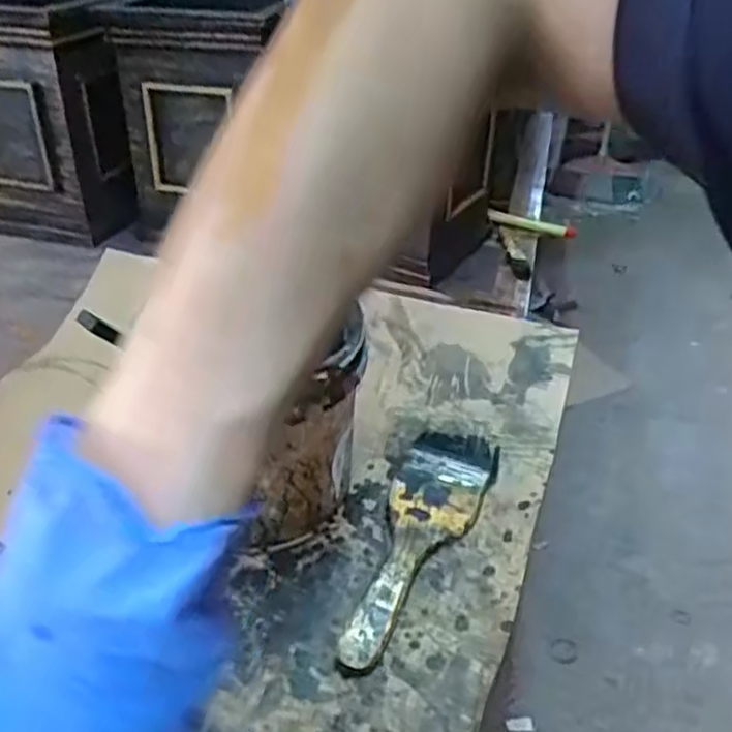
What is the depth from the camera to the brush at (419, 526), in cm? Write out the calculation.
Edge pixels: (462, 435), (351, 675)
Actual span parallel to the image plane ≈ 21.1 cm
Span in the image = sqrt((462 - 351)^2 + (675 - 435)^2) = 264 px
Focal length ≈ 780 px
Distance from the camera = focal length * actual span / span in the image = 780 * 21.1 / 264 = 62.3 cm
